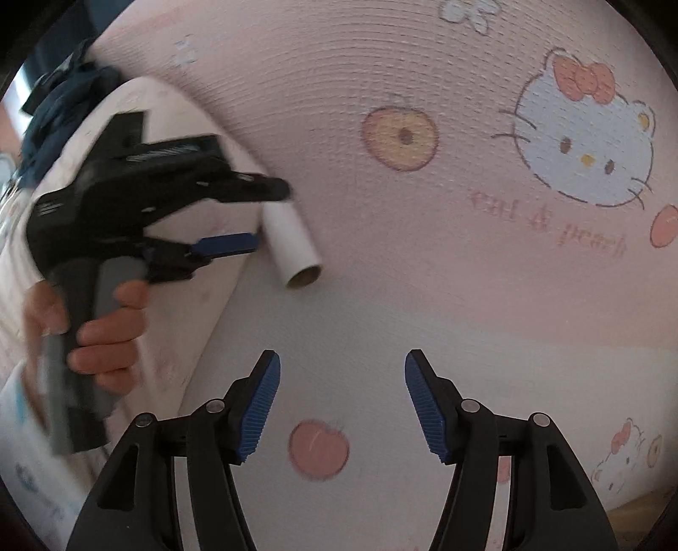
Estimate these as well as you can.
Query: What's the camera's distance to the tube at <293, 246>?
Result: 26.0 cm from the camera.
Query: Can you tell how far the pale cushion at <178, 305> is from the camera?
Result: Depth: 22.7 cm.
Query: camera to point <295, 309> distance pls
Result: Looks like 28.0 cm.
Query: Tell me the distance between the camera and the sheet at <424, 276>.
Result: Somewhere near 26.2 cm.
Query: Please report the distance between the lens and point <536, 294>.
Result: Depth: 25.8 cm.
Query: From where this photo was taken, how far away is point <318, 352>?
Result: Around 26.6 cm.
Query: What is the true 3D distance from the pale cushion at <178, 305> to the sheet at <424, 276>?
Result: About 25.4 cm.
